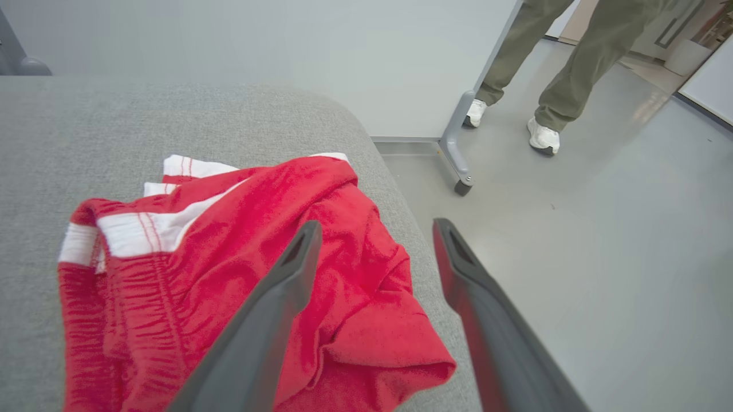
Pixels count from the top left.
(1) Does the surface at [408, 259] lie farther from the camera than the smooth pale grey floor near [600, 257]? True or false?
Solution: false
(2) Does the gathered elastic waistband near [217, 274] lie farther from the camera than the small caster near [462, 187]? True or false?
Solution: false
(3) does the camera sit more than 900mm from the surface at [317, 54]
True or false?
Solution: false
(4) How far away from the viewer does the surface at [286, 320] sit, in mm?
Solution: I'd estimate 74mm.
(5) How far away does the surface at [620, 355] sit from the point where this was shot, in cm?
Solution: Somewhere near 65.3cm.
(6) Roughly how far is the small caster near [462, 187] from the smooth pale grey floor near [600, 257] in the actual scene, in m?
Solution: approx 0.476m
